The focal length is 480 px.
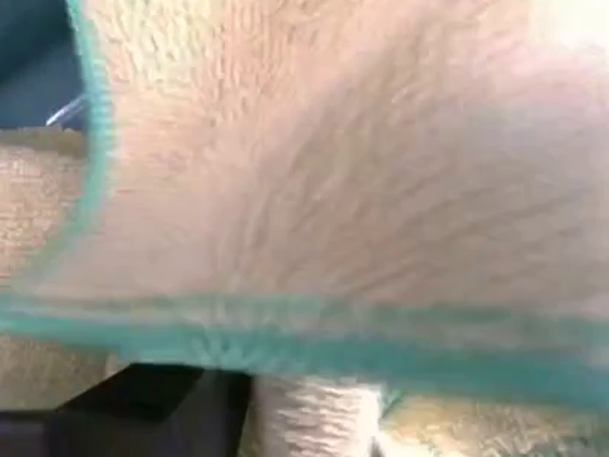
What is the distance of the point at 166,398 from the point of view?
0.061 metres

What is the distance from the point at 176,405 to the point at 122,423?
0.013 m

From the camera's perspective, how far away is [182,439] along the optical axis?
0.062 m

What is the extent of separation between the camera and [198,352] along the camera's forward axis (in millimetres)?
75

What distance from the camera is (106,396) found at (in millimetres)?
61

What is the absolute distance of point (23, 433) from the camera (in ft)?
0.114

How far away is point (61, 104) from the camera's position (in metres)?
0.133

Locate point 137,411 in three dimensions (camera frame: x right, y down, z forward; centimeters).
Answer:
(-2.0, 2.2, 5.7)

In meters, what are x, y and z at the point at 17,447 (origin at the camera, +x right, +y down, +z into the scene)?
(-0.021, 0.016, 0.035)

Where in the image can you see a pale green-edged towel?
[386,183]

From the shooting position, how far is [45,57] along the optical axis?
0.409ft

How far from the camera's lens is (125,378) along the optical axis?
0.065m
